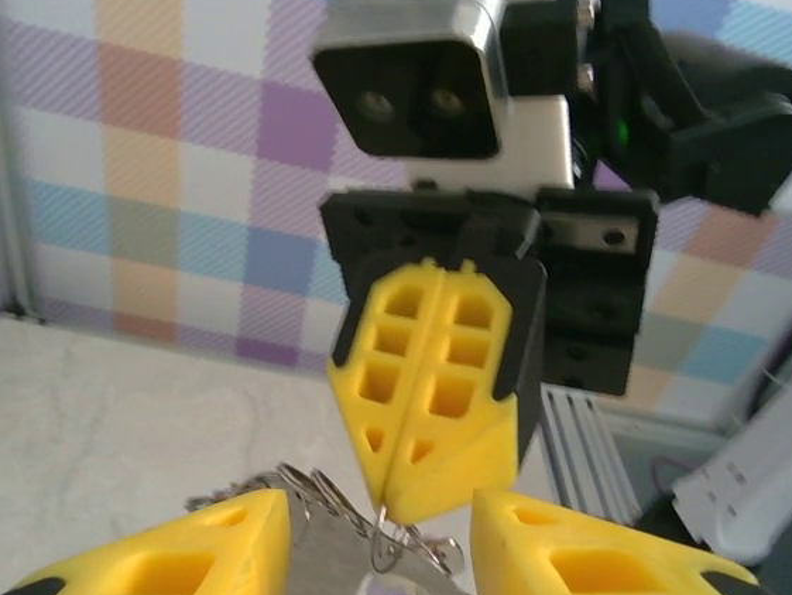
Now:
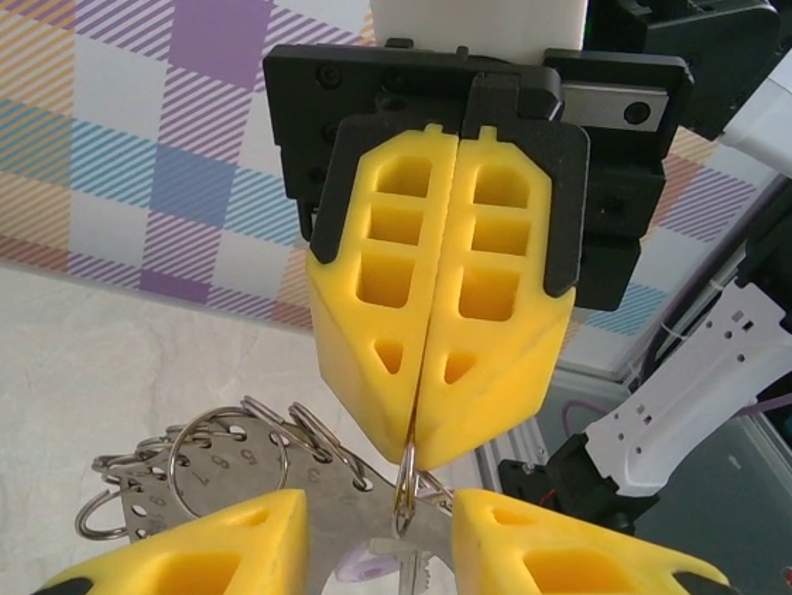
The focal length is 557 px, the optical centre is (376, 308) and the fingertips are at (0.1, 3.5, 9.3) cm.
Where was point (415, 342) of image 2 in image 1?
[393, 430]
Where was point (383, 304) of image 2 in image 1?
[375, 400]
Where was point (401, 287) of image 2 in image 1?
[390, 388]
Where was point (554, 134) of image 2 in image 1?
[517, 269]
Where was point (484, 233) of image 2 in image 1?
[458, 347]
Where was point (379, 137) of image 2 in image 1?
[386, 269]
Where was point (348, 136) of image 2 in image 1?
[367, 267]
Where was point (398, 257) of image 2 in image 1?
[390, 365]
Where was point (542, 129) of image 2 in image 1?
[509, 264]
